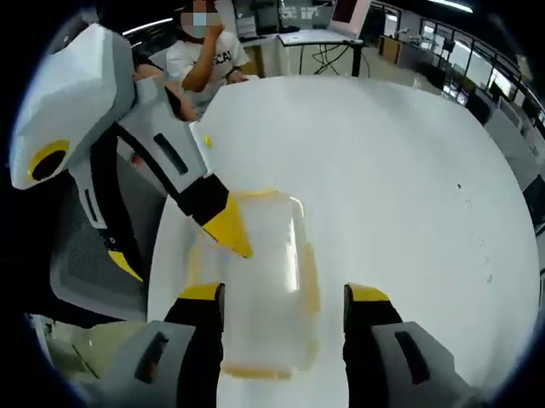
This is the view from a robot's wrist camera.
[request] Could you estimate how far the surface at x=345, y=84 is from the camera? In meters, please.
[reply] 0.451m.
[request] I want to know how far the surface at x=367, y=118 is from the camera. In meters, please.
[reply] 0.348m.
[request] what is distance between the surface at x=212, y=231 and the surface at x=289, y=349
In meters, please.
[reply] 0.173m.
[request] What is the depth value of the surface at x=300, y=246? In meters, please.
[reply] 0.226m.
